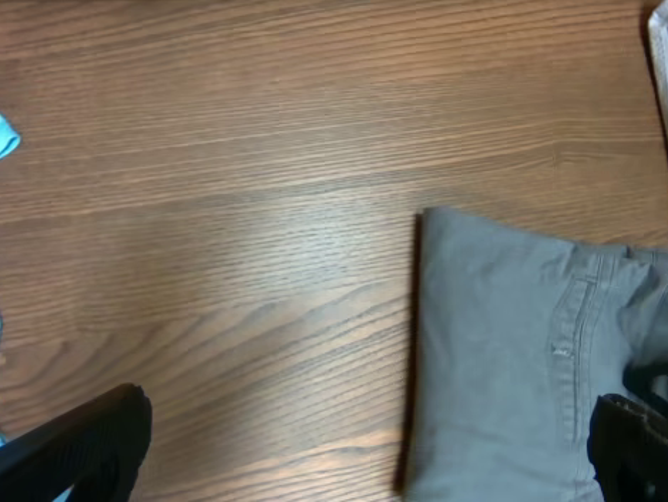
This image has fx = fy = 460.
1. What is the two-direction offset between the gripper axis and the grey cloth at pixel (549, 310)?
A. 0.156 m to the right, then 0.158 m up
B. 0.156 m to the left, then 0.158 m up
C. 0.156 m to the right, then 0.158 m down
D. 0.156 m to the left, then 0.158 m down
C
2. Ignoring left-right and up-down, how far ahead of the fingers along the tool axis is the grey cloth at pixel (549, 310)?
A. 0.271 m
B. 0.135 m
A
